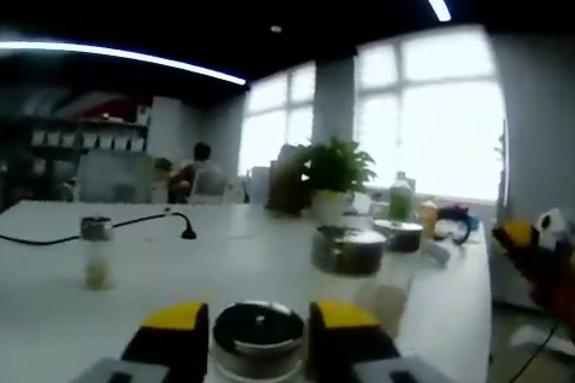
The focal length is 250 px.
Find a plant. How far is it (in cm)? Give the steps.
Pixel: (335, 166)
Edge pixels: (306, 161), (369, 167)
Size in the image = √((369 - 306)² + (167 - 161)²) = 63 px
Actual size ≈ 27.1 cm
Distance from the camera = focal length · actual size / size in the image = 250 · 27.1 / 63 = 107.5 cm
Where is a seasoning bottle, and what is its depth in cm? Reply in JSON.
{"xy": [97, 232], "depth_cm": 25.4}
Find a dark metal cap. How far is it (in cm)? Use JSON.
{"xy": [344, 250], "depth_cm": 15.4}
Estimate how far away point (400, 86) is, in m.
2.265
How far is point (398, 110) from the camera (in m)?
2.304
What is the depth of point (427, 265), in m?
0.465
